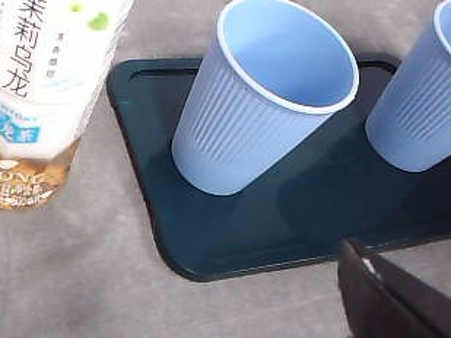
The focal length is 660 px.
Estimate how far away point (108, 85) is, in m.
0.443
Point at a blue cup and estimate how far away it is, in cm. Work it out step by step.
Position in the image: (276, 72)
Opposite edges: (172, 147), (325, 23)
Apparent size = √((325 - 172)² + (147 - 23)²) = 197 px
Real size ≈ 11.7 cm
Depth = focal length × real size / apparent size = 660 × 11.7 / 197 = 39.2 cm
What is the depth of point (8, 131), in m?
0.312
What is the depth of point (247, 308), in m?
0.376
